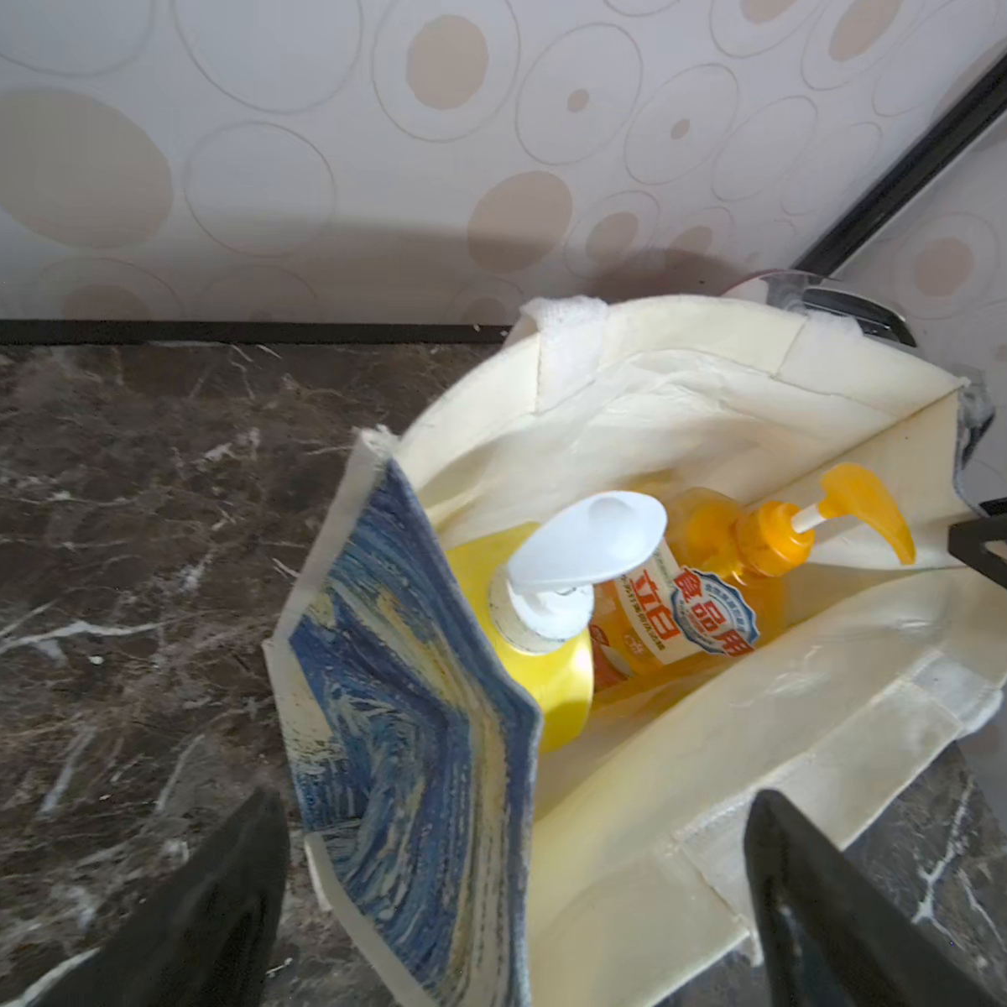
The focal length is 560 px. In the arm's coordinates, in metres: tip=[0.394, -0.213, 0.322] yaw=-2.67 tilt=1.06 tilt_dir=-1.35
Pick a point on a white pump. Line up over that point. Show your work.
White pump: pixel (588, 541)
Where the gripper would land: (314, 853)
Error right in the picture: about 0.031 m
Error up in the picture: about 0.066 m
Picture right, in the arm's axes = (cos(yaw), sin(yaw)) = (cos(-2.67), sin(-2.67)) = (-0.891, -0.454)
Picture up, in the arm's axes = (-sin(yaw), cos(yaw)) = (0.454, -0.891)
Move = error right * picture right + error up * picture up = 0.031 * (-0.891, -0.454) + 0.066 * (0.454, -0.891) = (0.002, -0.073) m
Goal = tip + move = (0.394, -0.213) + (0.002, -0.073) = (0.396, -0.286) m
Length of the move = sqrt(0.002^2 + (-0.073)^2) = 0.073 m
Already lined up (within 0.02 m)? 0.073 >= 0.02, so no
